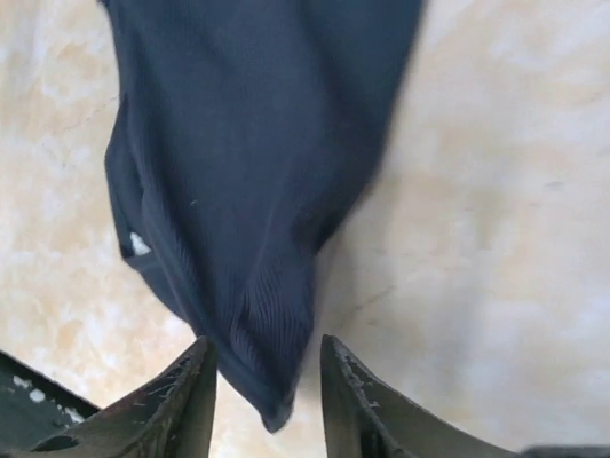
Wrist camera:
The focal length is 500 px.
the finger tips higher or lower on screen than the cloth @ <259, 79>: Lower.
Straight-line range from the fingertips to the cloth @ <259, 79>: 11 cm.
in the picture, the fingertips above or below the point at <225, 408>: Above.
